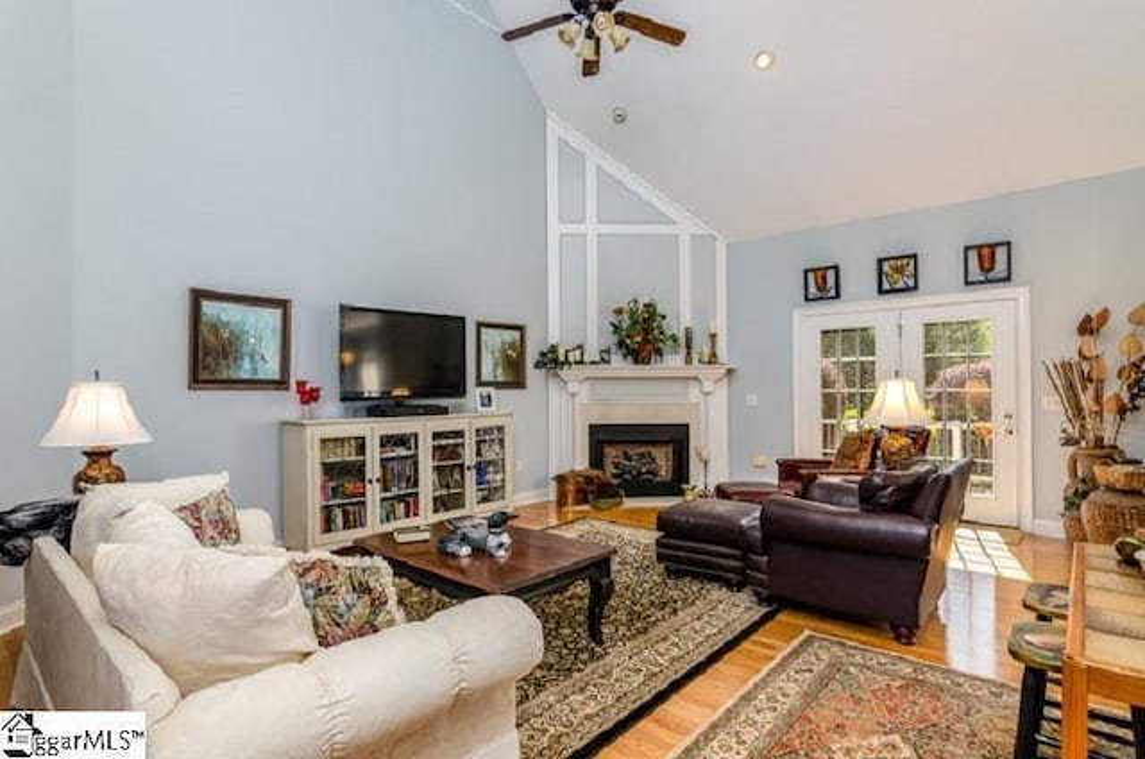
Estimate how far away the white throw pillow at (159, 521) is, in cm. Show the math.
Edge pixels: (107, 539), (200, 543)
Physical size ≈ 27.2 cm
Apparent size = √((200 - 107)² + (543 - 539)²) = 93 px
Focal length ≈ 600 px
Depth = focal length · physical size / apparent size = 600 · 27.2 / 93 = 175.5 cm
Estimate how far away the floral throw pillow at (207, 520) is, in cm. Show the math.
Edge pixels: (175, 512), (228, 491)
Physical size ≈ 23.4 cm
Apparent size = √((228 - 175)² + (512 - 491)²) = 57 px
Depth = focal length · physical size / apparent size = 600 · 23.4 / 57 = 246.3 cm
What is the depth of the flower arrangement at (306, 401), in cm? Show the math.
Edge pixels: (306, 379), (306, 418)
Physical size ≈ 29.0 cm
Apparent size = 418 - 379 = 39 px
Depth = focal length · physical size / apparent size = 600 · 29.0 / 39 = 446.2 cm
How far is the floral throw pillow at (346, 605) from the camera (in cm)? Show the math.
Edge pixels: (309, 551), (338, 644)
Physical size ≈ 24.7 cm
Apparent size = √((338 - 309)² + (644 - 551)²) = 97 px
Depth = focal length · physical size / apparent size = 600 · 24.7 / 97 = 152.8 cm
